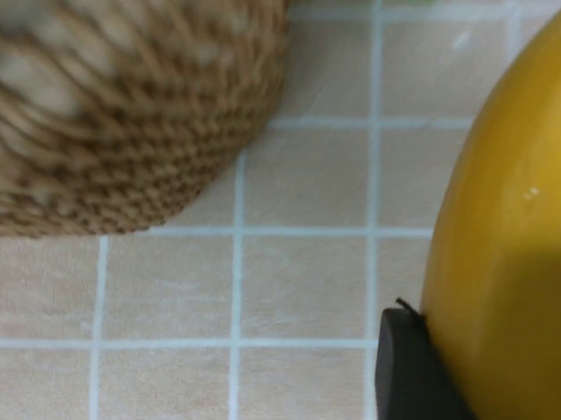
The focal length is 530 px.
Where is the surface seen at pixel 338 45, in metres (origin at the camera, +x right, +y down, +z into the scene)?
(0.021, -0.059, 0.189)

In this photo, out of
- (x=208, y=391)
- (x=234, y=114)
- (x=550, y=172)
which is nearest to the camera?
(x=550, y=172)

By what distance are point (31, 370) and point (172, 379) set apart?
0.048 metres

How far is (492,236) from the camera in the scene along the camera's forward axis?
3.36 inches

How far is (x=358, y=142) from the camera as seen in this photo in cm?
18.8

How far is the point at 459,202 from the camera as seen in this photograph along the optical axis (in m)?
0.092

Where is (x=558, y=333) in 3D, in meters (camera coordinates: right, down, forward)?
(0.045, 0.020, 0.086)

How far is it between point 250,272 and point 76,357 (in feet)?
0.218

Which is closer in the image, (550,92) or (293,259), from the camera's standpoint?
(550,92)

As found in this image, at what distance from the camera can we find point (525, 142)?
0.084 meters

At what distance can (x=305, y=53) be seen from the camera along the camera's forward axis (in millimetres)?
189

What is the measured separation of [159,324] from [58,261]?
0.041 meters

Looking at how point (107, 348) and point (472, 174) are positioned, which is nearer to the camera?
point (472, 174)

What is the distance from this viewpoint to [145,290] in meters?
0.183

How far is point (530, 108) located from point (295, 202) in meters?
0.108

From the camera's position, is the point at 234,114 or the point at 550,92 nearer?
the point at 550,92

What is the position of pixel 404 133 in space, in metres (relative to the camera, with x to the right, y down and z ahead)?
(0.044, -0.027, 0.188)

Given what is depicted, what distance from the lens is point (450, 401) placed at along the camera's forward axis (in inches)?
3.06

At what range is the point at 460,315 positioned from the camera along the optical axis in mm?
88

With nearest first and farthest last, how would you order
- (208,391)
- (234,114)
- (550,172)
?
1. (550,172)
2. (234,114)
3. (208,391)

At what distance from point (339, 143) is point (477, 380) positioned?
0.373 ft

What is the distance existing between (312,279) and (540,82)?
0.370 feet

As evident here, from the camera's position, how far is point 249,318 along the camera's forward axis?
183 mm
